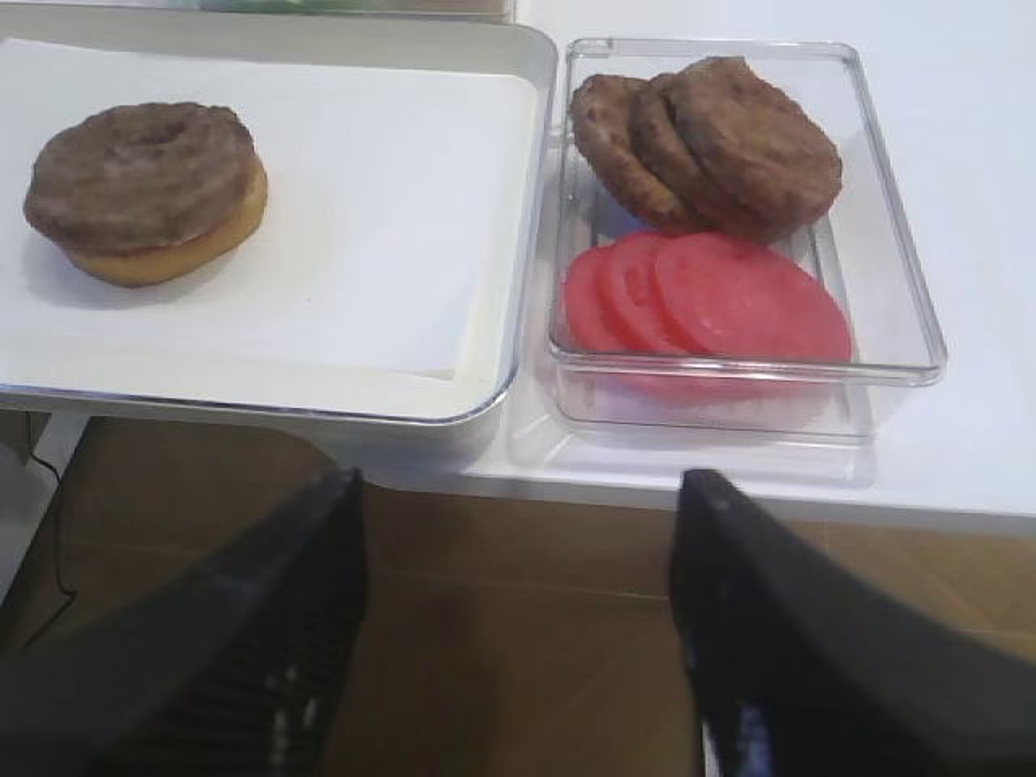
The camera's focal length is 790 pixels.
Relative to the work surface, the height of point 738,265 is 24mm.
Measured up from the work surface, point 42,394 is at 21mm.
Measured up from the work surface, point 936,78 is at 0mm.
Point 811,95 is 35mm above the work surface.
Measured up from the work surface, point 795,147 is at 38mm.
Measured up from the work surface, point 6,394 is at 16mm.
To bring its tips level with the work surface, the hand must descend 151mm.
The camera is 265mm above the work surface.
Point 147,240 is 33mm above the work surface.
